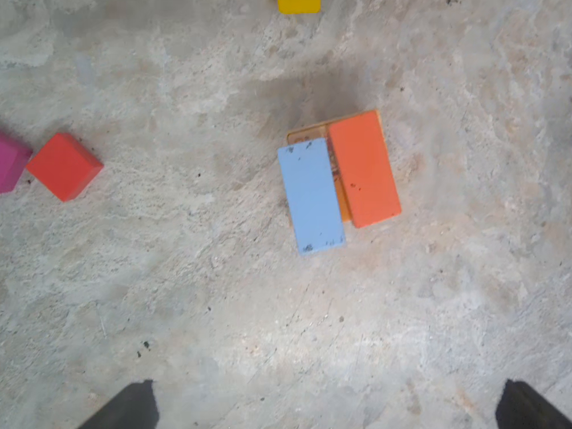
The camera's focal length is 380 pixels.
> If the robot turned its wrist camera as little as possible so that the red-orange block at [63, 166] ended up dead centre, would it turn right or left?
left
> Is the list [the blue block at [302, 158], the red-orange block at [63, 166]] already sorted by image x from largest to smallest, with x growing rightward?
yes
